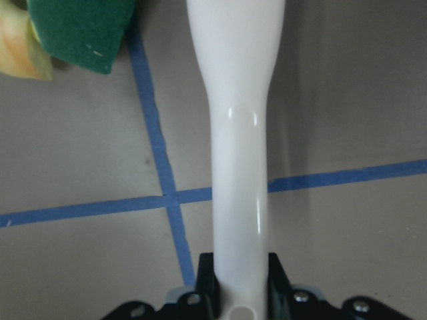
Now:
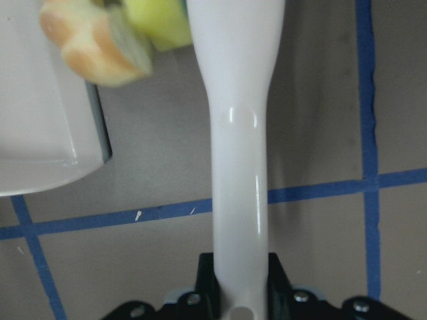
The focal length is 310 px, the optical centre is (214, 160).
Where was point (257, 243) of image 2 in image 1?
moved
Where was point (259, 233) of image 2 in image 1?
moved
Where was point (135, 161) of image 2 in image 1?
out of view
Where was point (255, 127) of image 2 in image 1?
moved
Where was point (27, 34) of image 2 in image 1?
out of view
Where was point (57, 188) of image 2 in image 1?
out of view
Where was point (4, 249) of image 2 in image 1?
out of view
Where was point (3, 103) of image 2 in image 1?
out of view
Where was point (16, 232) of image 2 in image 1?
out of view
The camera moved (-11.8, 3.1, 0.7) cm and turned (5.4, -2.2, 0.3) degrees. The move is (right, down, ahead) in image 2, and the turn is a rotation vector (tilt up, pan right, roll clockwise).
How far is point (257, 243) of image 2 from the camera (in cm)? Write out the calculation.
Same point in image 1: it moved, so can't triangulate
Depth by eye ≈ 12.6 cm
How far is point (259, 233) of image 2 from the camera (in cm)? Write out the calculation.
Same point in image 1: it moved, so can't triangulate
Depth by eye ≈ 12.6 cm
